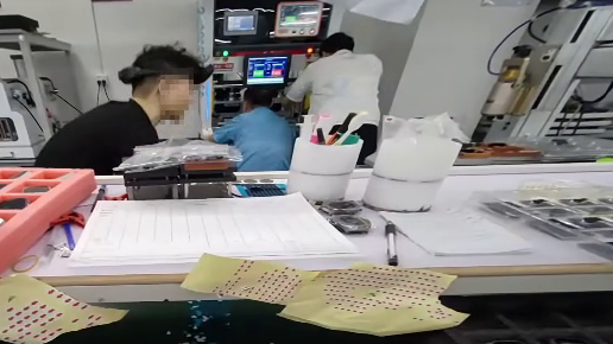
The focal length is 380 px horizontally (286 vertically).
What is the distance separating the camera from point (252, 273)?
0.353m

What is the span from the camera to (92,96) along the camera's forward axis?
300.4 cm

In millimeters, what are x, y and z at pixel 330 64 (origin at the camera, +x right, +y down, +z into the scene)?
(85, -736, 2629)

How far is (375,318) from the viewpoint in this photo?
1.381 feet

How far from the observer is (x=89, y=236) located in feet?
1.269

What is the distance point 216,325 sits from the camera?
567 millimetres

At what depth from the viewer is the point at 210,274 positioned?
33.5cm

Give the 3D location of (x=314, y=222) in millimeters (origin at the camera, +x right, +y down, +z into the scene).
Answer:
(13, 79, 492)

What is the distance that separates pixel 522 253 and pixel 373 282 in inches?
6.37

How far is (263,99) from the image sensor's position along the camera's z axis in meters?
2.530

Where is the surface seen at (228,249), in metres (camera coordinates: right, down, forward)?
(-0.074, 0.101, 0.390)

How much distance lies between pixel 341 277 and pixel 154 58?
1140mm

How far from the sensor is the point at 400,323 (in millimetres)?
426

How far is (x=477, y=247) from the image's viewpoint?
18.48 inches
